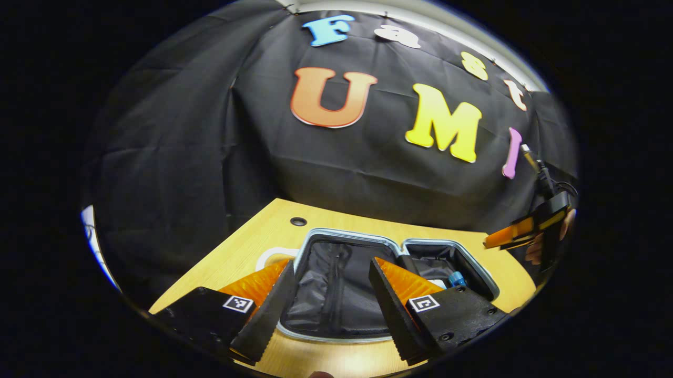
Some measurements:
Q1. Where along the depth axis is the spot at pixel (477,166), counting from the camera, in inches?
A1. 20.3 in

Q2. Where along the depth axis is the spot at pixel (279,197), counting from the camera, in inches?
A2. 23.8 in

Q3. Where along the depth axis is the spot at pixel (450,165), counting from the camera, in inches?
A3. 20.8 in

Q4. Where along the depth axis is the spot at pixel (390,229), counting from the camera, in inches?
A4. 21.3 in

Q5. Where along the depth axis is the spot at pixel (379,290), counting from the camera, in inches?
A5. 3.9 in

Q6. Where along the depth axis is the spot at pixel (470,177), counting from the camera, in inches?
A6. 21.0 in

